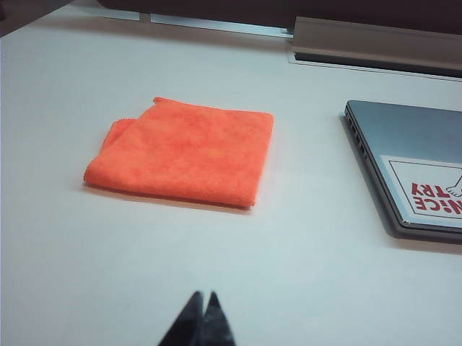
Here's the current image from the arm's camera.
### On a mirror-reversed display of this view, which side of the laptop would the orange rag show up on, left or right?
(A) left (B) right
(B)

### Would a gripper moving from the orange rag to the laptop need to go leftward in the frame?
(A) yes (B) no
(B)

